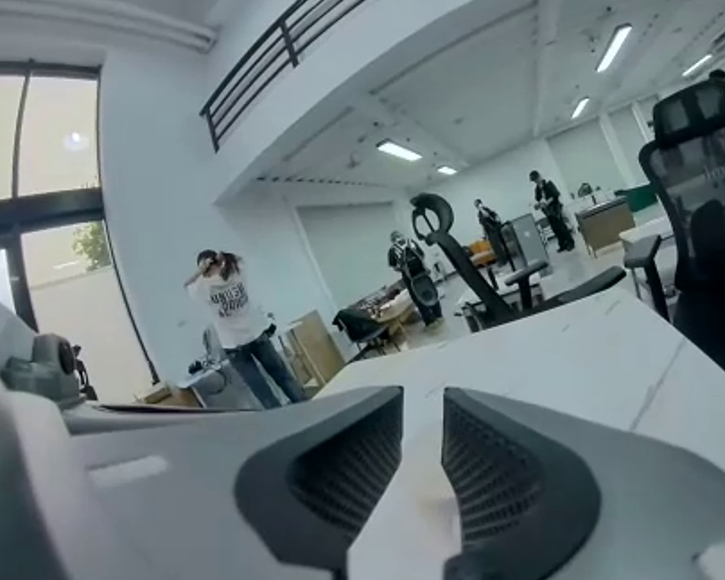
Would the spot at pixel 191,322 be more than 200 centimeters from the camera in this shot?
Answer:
yep
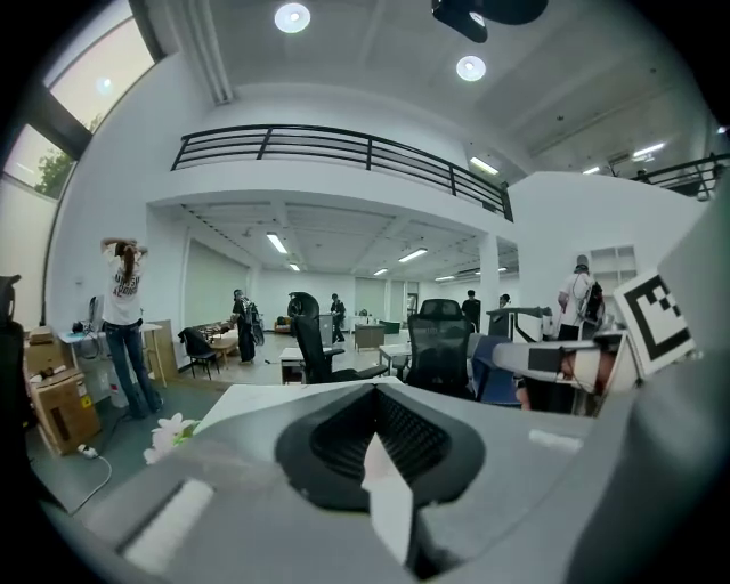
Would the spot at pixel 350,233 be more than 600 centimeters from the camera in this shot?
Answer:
nope
